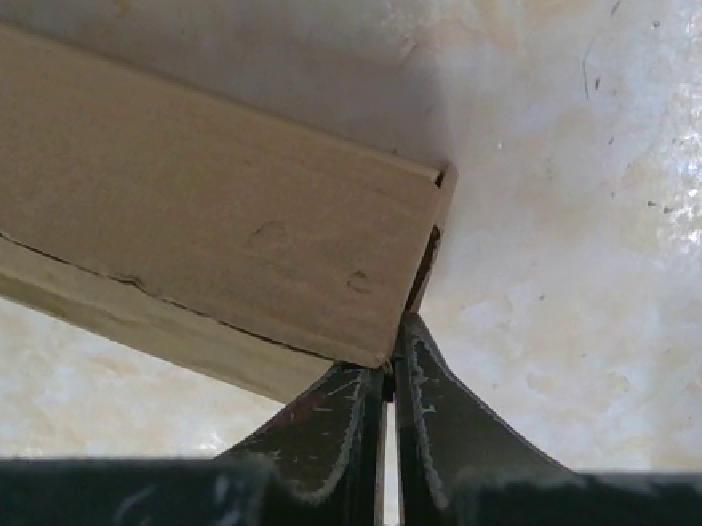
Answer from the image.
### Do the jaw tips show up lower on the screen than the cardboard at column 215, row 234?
Yes

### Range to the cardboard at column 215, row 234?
About 12.7 centimeters

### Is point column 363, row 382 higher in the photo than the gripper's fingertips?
No

